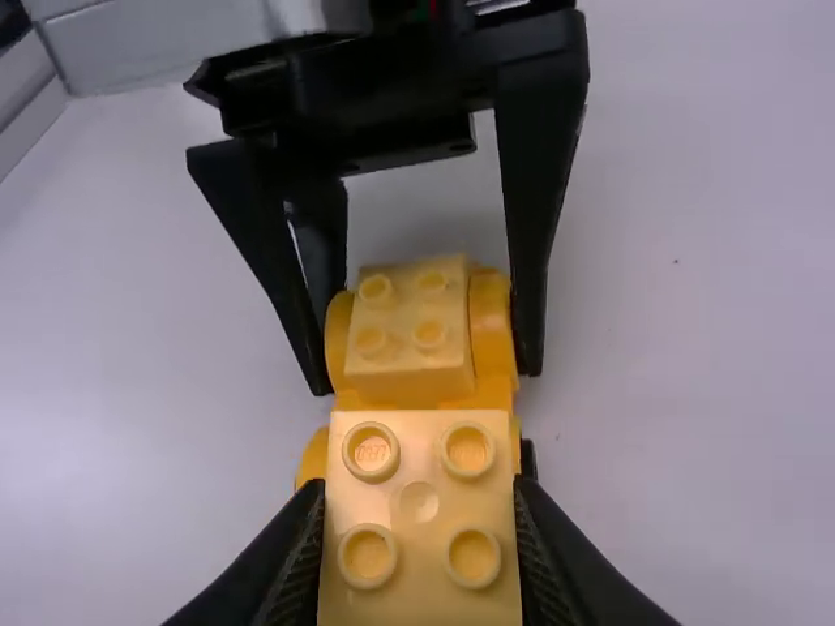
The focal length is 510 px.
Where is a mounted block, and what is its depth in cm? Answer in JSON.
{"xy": [406, 326], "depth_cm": 12.3}
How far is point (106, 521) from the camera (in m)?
0.161
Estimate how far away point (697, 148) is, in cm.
21.1
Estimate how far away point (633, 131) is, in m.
0.223
